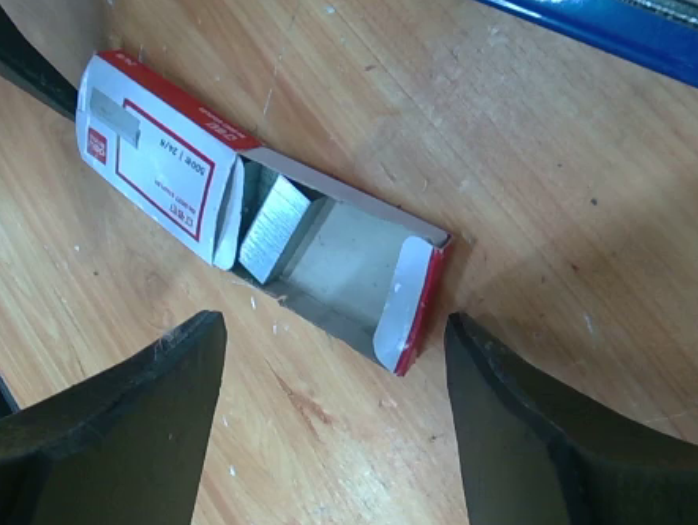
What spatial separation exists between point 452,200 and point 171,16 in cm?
10.4

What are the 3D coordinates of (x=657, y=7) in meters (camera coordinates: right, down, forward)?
(0.043, -0.035, 0.082)

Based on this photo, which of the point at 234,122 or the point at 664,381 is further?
the point at 234,122

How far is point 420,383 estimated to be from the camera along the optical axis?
0.540 ft

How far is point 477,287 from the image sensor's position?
145mm

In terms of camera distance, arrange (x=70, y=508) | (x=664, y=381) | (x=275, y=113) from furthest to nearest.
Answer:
(x=275, y=113)
(x=664, y=381)
(x=70, y=508)

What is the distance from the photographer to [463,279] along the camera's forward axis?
147mm

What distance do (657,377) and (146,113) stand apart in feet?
0.494

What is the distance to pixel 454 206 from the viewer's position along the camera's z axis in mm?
143

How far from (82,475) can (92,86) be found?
0.150 metres

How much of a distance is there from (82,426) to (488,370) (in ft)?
0.208

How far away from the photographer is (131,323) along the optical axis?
0.244 metres

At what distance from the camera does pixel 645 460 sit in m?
0.064

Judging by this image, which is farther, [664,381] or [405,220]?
[405,220]

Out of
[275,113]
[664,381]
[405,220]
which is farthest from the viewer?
[275,113]

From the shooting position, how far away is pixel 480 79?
13.0 centimetres

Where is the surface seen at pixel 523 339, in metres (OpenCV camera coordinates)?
(0.041, 0.018, 0.142)

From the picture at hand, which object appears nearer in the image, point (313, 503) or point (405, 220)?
point (405, 220)

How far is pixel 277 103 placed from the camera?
0.166 metres

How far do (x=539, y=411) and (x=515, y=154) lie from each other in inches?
2.48

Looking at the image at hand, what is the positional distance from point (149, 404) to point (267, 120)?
0.096 m

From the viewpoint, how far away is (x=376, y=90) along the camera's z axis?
0.146 metres

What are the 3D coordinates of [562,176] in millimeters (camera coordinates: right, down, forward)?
(44, -18, 125)
